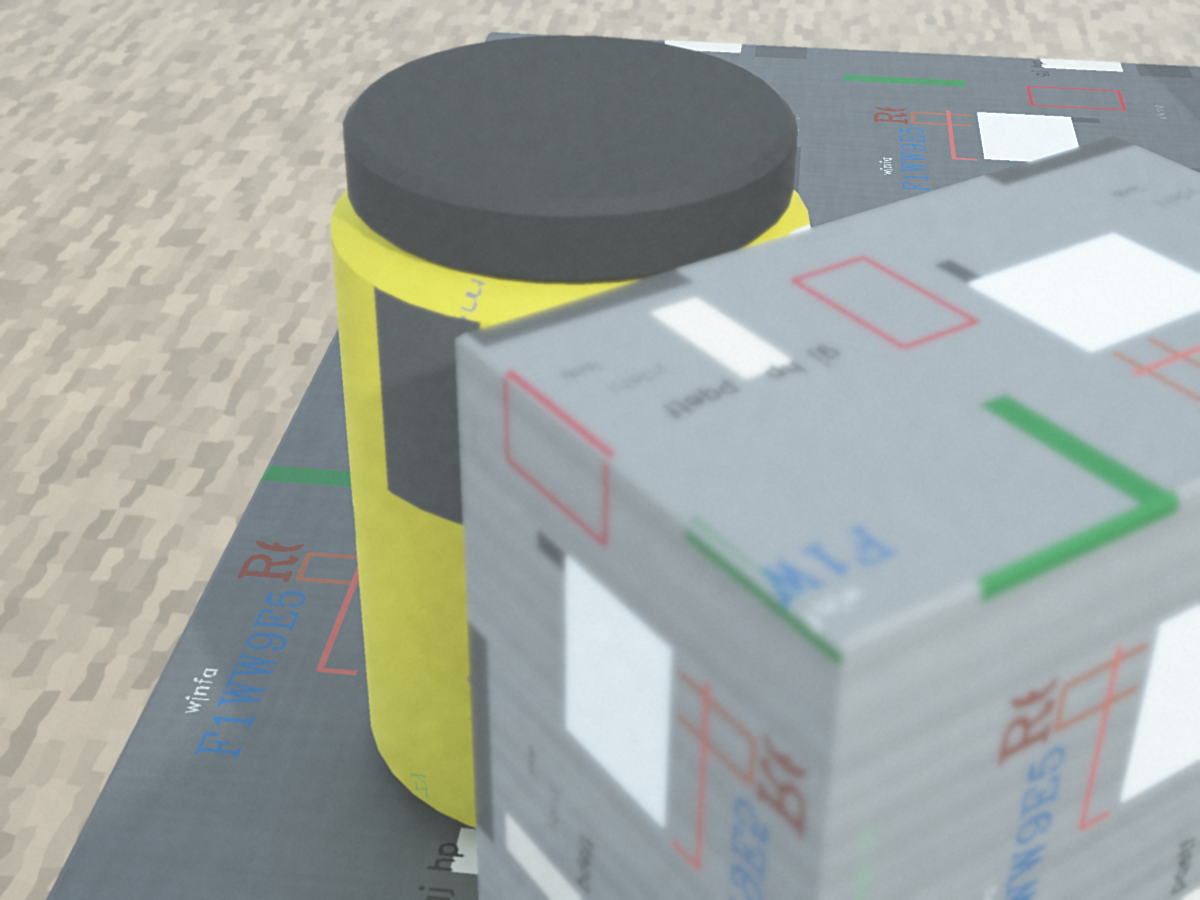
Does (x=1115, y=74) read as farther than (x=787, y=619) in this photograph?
Yes

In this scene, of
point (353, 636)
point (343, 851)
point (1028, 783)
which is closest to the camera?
point (1028, 783)

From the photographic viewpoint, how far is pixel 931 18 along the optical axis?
3.618 meters

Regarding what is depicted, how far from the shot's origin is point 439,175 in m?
0.280

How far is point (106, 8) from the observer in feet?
11.910

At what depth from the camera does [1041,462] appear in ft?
0.522

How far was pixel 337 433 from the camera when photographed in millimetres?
476

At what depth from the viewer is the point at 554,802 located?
19.3cm

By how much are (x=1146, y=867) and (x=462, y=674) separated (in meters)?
0.160

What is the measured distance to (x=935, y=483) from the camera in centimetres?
15.6

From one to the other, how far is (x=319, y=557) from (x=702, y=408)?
275 mm

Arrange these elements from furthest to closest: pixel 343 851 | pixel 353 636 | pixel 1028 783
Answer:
pixel 353 636 → pixel 343 851 → pixel 1028 783

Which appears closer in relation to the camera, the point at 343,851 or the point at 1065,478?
the point at 1065,478

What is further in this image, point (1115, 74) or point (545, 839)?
point (1115, 74)

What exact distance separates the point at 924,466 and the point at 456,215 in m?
0.135

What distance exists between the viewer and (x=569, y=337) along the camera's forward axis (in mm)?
178

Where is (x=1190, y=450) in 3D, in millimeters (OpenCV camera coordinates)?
(54, 0, 161)

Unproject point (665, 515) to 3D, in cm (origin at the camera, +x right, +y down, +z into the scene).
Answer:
(0.6, 0.6, 15.4)

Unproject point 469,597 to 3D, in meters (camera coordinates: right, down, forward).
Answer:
(-0.015, 0.016, 0.196)

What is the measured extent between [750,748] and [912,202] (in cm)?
7.9

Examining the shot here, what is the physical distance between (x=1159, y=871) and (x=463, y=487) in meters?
0.085

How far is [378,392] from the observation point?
30.4 cm

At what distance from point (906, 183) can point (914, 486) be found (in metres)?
0.478
